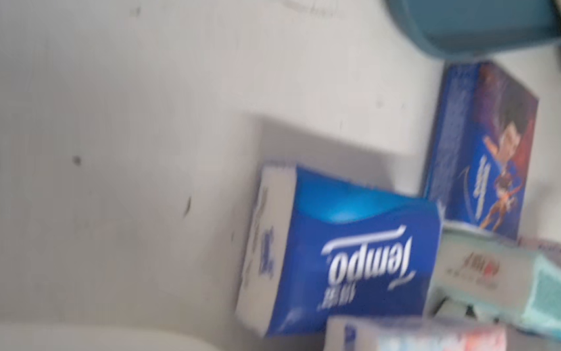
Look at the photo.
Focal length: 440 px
How do point [278, 309] and point [8, 286] compare, which is closer to the camera?
point [8, 286]
How do point [533, 336] and point [234, 228] compare, which is closer to the camera?
point [234, 228]
How do point [485, 334] and point [307, 289] compare, which is closer to the camera?
point [307, 289]
How far does point [287, 146] lie from the point of view of this shot? Round it. Don't use digits.
sixteen centimetres
distance point [533, 336] and point [8, 286]
Round it. Don't use digits.
twenty-three centimetres
